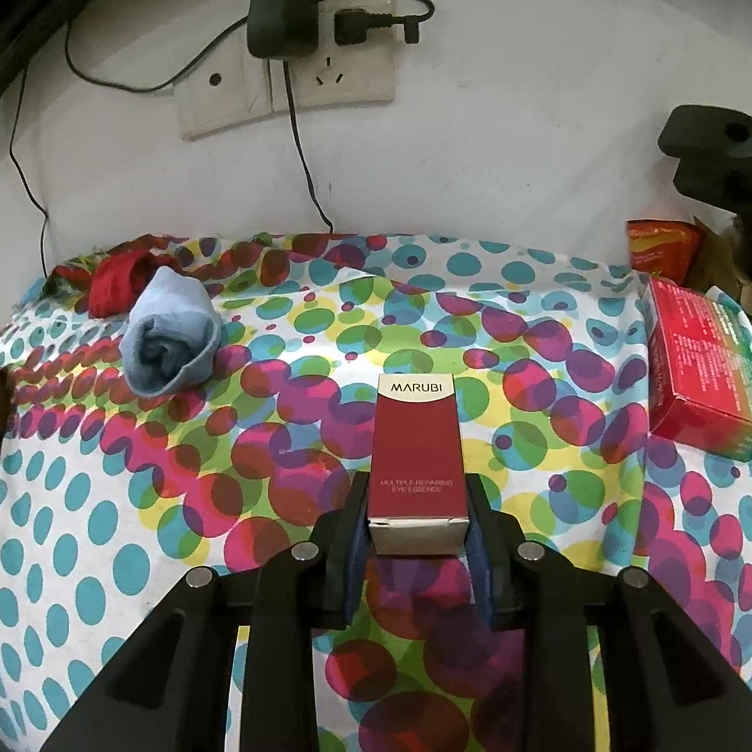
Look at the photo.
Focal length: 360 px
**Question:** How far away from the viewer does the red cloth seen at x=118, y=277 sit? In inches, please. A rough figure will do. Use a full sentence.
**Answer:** Looking through the camera, the red cloth seen at x=118, y=277 is about 8 in away.

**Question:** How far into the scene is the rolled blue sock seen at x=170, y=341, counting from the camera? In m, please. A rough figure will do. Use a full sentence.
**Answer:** From the lens, the rolled blue sock seen at x=170, y=341 is about 0.14 m away.

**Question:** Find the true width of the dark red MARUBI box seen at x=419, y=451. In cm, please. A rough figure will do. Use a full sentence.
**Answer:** To fit around the dark red MARUBI box seen at x=419, y=451, the fingers should spread 3 cm.

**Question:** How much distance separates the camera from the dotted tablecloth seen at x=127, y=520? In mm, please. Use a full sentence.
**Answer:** Relative to the camera, the dotted tablecloth seen at x=127, y=520 sits at a depth of 117 mm.

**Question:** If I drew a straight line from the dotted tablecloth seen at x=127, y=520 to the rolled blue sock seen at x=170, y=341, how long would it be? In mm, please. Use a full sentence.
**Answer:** The distance of the dotted tablecloth seen at x=127, y=520 from the rolled blue sock seen at x=170, y=341 is about 90 mm.

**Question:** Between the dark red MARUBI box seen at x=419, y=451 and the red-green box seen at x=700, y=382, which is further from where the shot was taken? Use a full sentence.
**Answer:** Measured from the camera, the farther of the red-green box seen at x=700, y=382 and the dark red MARUBI box seen at x=419, y=451 is the red-green box.

